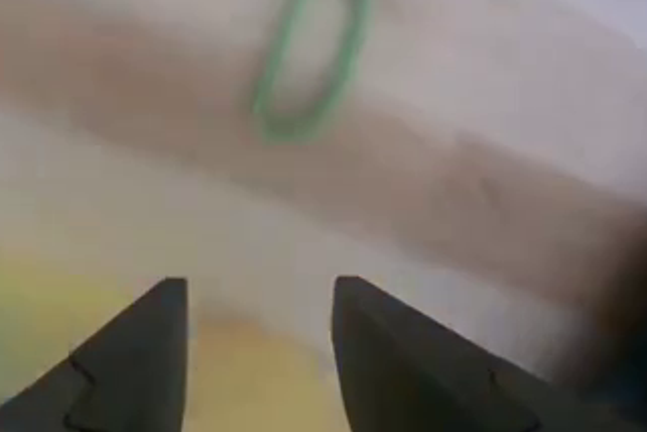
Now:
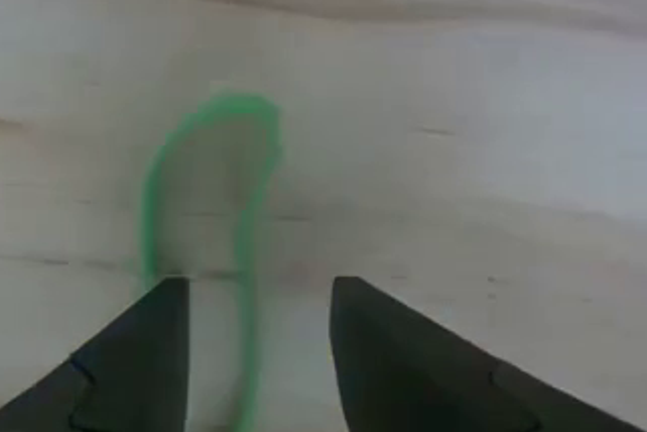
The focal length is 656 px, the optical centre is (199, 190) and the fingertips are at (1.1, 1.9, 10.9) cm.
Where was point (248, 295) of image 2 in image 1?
[358, 8]
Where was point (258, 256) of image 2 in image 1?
out of view
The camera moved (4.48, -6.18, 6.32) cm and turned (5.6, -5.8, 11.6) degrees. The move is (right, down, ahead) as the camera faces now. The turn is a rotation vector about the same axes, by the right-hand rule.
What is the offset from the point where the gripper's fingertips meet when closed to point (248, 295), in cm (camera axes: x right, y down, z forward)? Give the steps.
In image 1: (358, 8)
Lens distortion: small
Corrected for the turn = (358, 8) rotated by (-5.6, 5.8, -11.6) degrees = (391, 36)
Parallax in y = 36 − 295 = -259 px
Pixels from centre = 36 − 190 = -154 px
Depth = (focal length × move down − pixels from centre × move ahead) ÷ parallax = (656 × (-6.18) − (-154) × 6.32) ÷ (-259) = (-4054.08 − (-973.28)) ÷ (-259) = -3080.8 ÷ (-259) = 11.9 cm
Right of the camera = (x − centre x) × depth ÷ focal length = (248 − 199) × 11.9 ÷ 656 = 0.9 cm
Down from the camera = (y − centre y) × depth ÷ focal length = (295 − 190) × 11.9 ÷ 656 = 1.9 cm
From the fingertips = (right, down, depth) − fingertips = (0.9, 1.9, 11.9) − (1.1, 1.9, 10.9) = (-0.2, 0.0, 1.0) cm
Between the fingers? maybe
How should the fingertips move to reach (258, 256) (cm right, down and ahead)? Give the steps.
In image 1: out of view, so can't triangulate
Depth ≈ 11.8 cm
Right of the camera = (x − centre x) × depth ÷ focal length = (258 − 199) × 11.8 ÷ 656 = 1.1 cm
Down from the camera = (y − centre y) × depth ÷ focal length = (256 − 190) × 11.8 ÷ 656 = 1.2 cm
From the fingertips = (right, down, depth) − fingertips = (1.1, 1.2, 11.8) − (1.1, 1.9, 10.9) = (0.0, -0.7, 0.9) cm
Between the fingers? maybe
